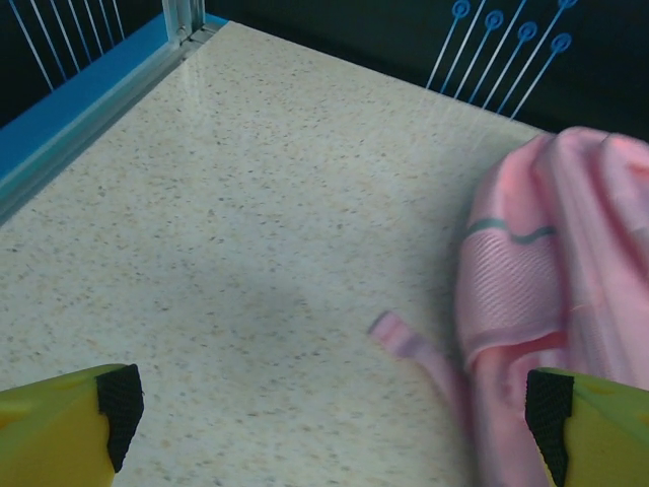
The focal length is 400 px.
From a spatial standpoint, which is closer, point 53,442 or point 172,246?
point 53,442

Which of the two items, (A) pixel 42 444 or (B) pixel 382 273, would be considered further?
(B) pixel 382 273

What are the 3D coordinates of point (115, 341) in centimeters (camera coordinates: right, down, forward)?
(-13.1, 6.1, 24.5)

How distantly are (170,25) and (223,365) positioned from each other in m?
0.431

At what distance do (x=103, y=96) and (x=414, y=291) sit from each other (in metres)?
0.336

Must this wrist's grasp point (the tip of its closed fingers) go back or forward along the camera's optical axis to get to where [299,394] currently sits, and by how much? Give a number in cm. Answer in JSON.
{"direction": "forward", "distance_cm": 15.2}

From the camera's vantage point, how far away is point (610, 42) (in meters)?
0.398

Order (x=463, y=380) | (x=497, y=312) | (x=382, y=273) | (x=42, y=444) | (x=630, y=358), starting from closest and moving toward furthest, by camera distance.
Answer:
(x=42, y=444) → (x=630, y=358) → (x=497, y=312) → (x=463, y=380) → (x=382, y=273)

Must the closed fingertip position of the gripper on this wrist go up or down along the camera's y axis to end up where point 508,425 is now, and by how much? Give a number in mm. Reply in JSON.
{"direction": "down", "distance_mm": 63}

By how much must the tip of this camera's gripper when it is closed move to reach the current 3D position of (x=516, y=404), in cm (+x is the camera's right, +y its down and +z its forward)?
(10.0, 5.1, 11.3)

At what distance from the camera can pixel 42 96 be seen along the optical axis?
0.367 m

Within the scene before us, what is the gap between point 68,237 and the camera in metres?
0.280

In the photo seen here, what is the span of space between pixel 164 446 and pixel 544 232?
26.5 cm

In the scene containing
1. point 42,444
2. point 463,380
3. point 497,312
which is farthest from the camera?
point 463,380

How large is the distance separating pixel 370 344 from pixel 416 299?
0.175 feet

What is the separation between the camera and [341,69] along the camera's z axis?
18.27 inches

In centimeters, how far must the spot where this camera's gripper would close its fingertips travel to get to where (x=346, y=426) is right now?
16.5

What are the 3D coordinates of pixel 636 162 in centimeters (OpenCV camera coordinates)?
(21.7, -5.6, 27.2)

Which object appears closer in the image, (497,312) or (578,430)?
(578,430)

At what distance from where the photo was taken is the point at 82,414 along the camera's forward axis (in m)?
0.075

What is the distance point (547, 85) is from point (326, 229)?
32.8cm

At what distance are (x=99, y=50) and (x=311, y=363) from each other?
0.394 metres

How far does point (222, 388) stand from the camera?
9.43 inches

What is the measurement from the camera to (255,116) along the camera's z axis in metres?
0.391

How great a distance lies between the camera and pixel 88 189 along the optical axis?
307 millimetres

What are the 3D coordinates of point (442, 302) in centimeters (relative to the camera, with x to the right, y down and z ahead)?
(9.0, 4.6, 30.1)

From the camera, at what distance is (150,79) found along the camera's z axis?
1.307 feet
